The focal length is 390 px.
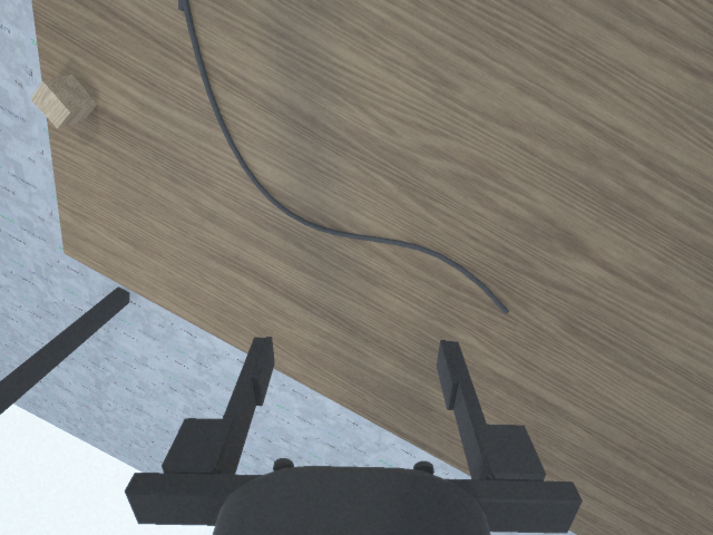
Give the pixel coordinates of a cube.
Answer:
[64,100]

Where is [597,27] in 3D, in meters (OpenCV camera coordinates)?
(0.163, -0.162, 0.264)

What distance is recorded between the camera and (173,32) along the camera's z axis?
0.352 metres

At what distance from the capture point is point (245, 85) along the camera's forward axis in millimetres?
360

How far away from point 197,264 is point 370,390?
0.992ft

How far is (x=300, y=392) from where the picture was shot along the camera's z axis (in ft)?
7.224

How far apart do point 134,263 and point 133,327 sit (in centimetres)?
206.1

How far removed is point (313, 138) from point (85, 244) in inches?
16.57

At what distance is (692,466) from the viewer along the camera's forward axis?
1.547 feet

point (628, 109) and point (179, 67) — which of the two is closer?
point (628, 109)

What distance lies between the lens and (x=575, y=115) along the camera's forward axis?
29.7 cm

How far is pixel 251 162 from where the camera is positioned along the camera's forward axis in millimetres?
407

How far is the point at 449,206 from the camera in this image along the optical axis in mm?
370

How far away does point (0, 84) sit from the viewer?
154.8 cm

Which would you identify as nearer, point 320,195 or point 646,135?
point 646,135

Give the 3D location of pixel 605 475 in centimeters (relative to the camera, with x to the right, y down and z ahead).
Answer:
(33.7, 28.1, 52.8)

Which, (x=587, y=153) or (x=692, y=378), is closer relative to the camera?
(x=587, y=153)

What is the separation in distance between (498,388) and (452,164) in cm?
29.9
